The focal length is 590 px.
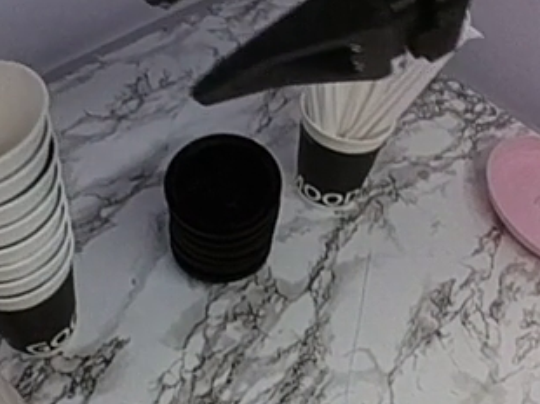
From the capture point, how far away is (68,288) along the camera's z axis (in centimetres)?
40.5

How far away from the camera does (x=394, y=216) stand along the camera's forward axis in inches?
23.15

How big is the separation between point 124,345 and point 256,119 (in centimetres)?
30.5

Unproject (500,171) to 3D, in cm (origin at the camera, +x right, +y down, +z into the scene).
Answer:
(26.4, -3.6, 64.0)

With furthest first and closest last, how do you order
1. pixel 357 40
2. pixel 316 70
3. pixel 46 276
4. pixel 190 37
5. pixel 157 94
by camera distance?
pixel 190 37 > pixel 157 94 > pixel 46 276 > pixel 316 70 > pixel 357 40

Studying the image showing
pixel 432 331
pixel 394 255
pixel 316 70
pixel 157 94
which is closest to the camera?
pixel 316 70

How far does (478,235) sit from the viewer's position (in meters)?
0.585

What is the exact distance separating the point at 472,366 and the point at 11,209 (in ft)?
1.290

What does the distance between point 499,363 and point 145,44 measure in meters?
0.561

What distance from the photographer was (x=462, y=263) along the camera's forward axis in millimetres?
558

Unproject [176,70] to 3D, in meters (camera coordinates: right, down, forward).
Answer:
(-0.115, -0.159, 0.700)

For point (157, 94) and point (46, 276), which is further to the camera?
point (157, 94)

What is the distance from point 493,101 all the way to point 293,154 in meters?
0.379

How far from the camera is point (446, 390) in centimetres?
46.5

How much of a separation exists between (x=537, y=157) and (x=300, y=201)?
311mm

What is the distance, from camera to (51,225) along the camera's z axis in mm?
341

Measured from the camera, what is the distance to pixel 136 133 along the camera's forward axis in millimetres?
622

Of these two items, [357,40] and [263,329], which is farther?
[263,329]

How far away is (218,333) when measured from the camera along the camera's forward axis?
1.570 ft

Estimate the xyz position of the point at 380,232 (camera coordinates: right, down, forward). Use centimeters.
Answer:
(10.9, 3.0, 57.1)

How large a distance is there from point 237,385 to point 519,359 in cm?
25.8

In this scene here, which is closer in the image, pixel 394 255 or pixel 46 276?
pixel 46 276

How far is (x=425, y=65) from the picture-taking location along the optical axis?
47.0 centimetres
